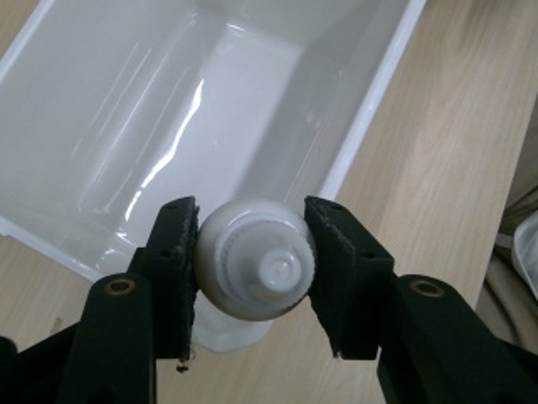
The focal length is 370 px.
width across the small round white bottle (cm)	2.8
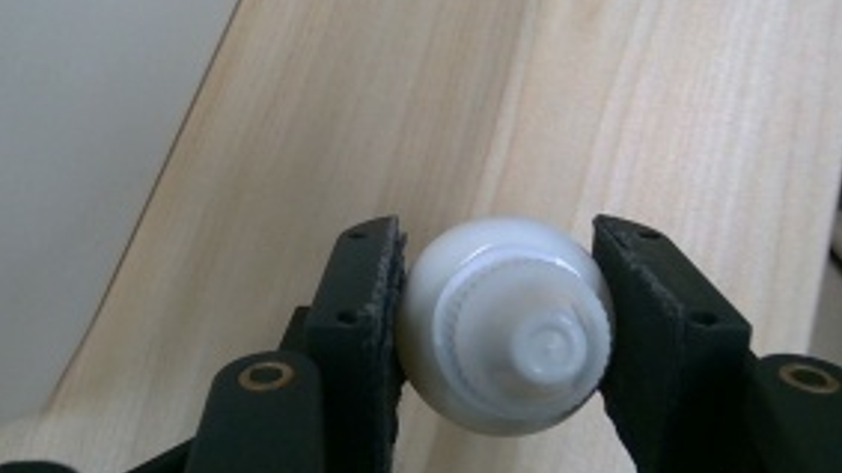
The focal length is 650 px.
width across the small white bottle (cm)	2.9
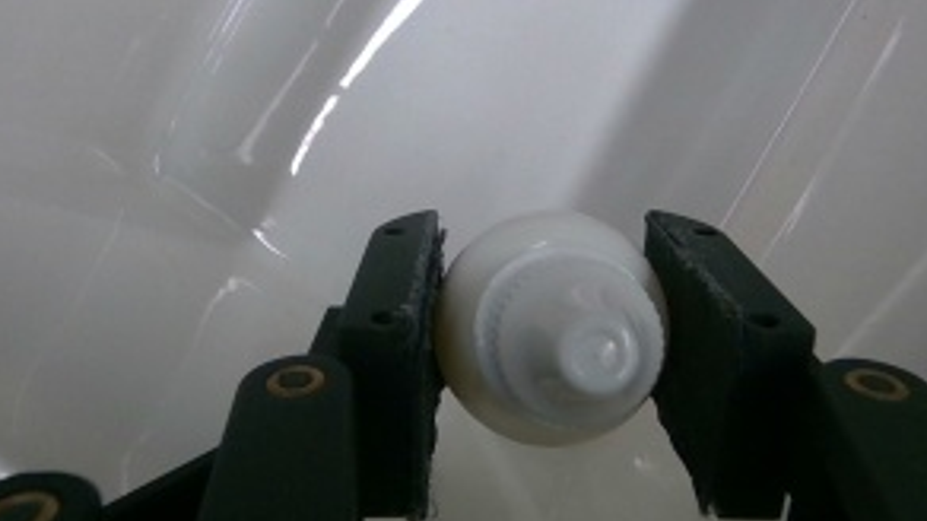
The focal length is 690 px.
width across the round white plastic cap (cm)	2.8
